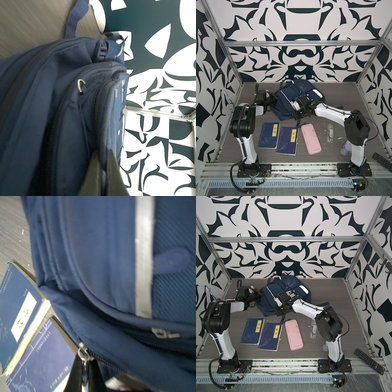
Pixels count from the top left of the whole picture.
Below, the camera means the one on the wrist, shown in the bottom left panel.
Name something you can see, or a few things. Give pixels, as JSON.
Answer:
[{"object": "bag", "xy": [105, 246]}]

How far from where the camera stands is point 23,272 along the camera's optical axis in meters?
0.206

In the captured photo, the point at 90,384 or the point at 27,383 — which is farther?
the point at 27,383

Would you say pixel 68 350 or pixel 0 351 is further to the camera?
pixel 0 351

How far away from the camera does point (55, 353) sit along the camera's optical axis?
17.9 cm

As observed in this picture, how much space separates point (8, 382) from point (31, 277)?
0.221 metres

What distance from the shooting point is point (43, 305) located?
0.591 feet

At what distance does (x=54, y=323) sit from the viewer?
0.188m

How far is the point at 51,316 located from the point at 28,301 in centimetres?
5.1

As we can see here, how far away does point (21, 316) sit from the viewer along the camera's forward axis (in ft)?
0.646

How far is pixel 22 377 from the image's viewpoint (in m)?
0.204

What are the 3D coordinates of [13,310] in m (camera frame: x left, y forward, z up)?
(0.174, 0.207, -0.031)

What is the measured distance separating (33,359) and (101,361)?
179 millimetres

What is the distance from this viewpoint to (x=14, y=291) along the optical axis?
0.206m

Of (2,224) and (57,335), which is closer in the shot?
(57,335)

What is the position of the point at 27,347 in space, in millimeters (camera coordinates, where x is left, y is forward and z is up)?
(140, 202, -99)

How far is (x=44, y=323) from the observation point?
0.193 meters

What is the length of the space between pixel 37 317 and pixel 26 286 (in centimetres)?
6.0
